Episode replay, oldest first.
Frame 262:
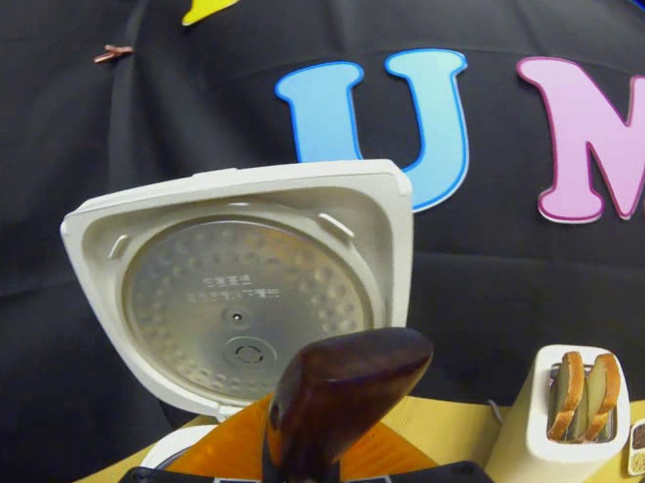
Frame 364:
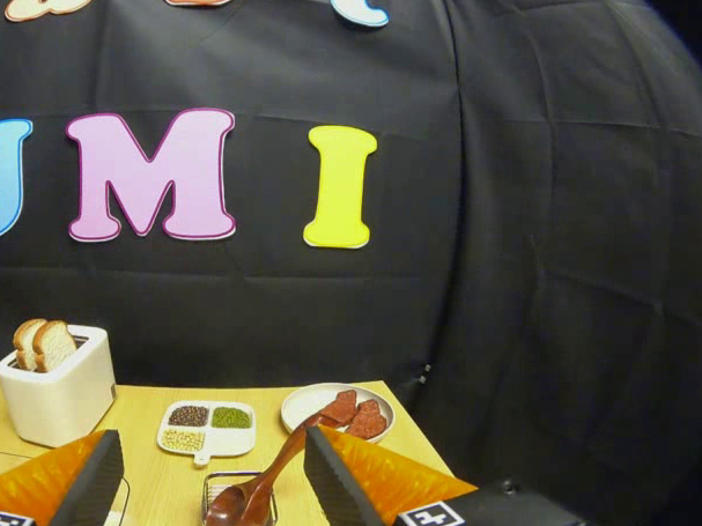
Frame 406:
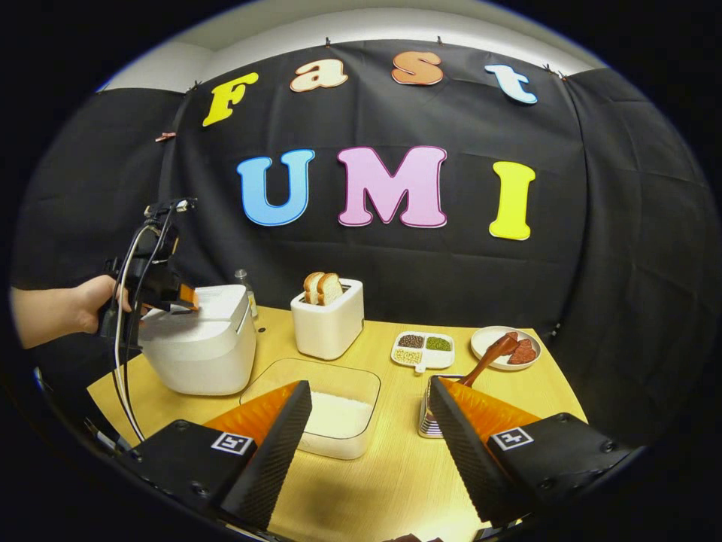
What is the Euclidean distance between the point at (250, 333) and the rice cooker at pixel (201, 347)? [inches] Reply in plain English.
Just about 6.9in.

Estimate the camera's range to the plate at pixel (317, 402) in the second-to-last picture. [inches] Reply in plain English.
Roughly 25.4in.

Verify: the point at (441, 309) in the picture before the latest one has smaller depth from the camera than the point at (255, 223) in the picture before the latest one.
no

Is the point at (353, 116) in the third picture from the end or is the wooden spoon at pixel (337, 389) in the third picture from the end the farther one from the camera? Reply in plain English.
The point at (353, 116) in the third picture from the end is further away.

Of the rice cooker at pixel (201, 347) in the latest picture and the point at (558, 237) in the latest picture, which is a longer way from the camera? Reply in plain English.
The point at (558, 237) in the latest picture is the more distant one.

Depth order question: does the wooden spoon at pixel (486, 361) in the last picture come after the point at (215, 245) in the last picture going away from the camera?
no

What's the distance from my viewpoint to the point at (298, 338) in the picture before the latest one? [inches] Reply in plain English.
Roughly 33.1in from the viewpoint.

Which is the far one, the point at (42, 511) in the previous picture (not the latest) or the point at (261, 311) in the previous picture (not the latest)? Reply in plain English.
The point at (261, 311) in the previous picture (not the latest), I'd say.

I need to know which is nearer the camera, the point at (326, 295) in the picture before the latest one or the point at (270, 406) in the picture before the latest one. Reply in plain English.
the point at (270, 406) in the picture before the latest one

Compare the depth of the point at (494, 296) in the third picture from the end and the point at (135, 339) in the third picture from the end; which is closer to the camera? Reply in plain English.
That's the point at (135, 339) in the third picture from the end.

